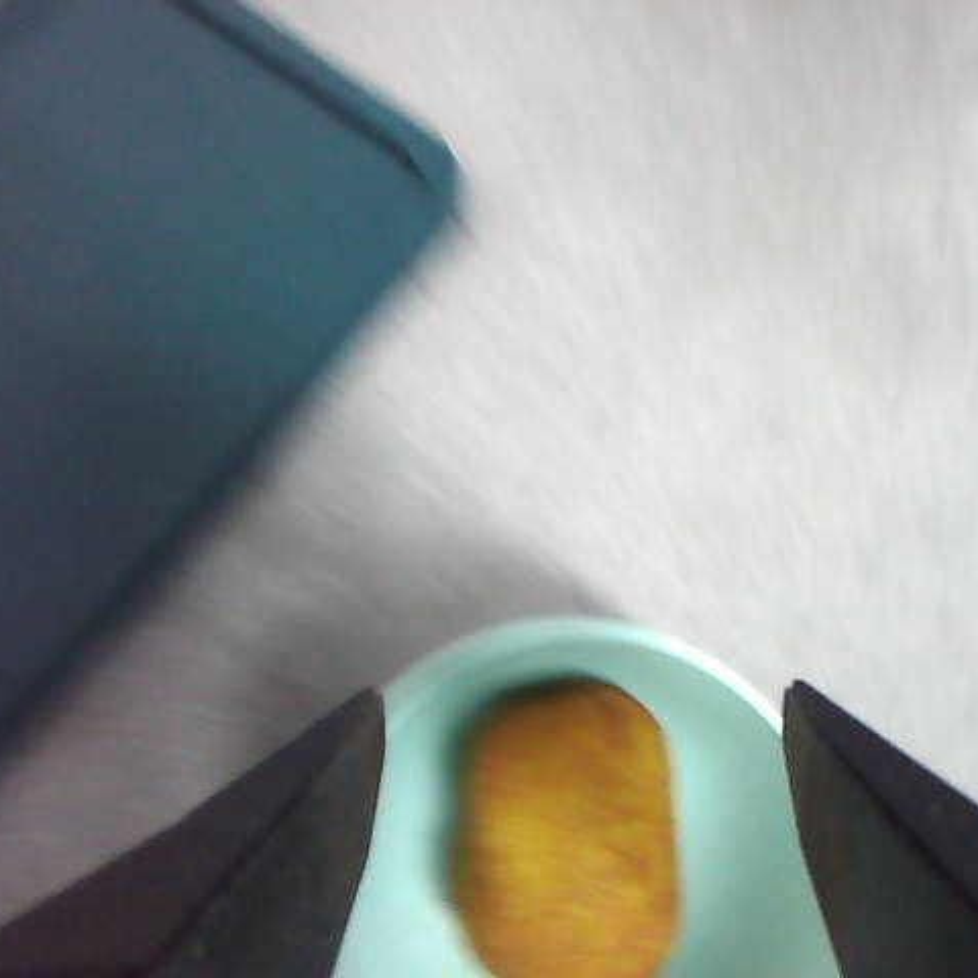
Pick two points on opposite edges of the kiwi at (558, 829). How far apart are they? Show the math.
Actual size ≈ 5.1 cm
Edges: (457, 829), (677, 829)
Size in the image = 677 - 457 = 220 px
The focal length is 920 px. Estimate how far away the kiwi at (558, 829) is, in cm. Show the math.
Distance = focal length * actual size / size in the image = 920 * 5.1 / 220 = 21.3 cm
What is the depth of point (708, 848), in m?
0.244
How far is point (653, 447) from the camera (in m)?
0.295
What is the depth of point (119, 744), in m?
0.244
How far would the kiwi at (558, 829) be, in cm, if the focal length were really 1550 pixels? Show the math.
Distance = focal length * actual size / size in the image = 1550 * 5.1 / 220 = 35.9 cm
